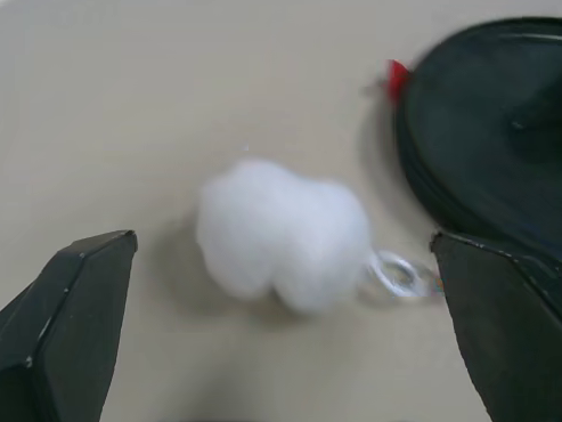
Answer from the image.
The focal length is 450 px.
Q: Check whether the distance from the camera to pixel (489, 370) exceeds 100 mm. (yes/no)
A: no
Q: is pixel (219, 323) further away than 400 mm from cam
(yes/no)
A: no
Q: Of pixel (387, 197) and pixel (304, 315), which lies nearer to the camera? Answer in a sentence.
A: Comparing how far pixel (387, 197) and pixel (304, 315) are from the camera, the nearer is pixel (304, 315).
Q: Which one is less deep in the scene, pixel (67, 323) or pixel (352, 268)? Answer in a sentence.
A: Of pixel (352, 268) and pixel (67, 323), the one nearer the lens is pixel (67, 323).
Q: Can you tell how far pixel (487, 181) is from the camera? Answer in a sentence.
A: From where the picture was taken, pixel (487, 181) is about 215 mm away.
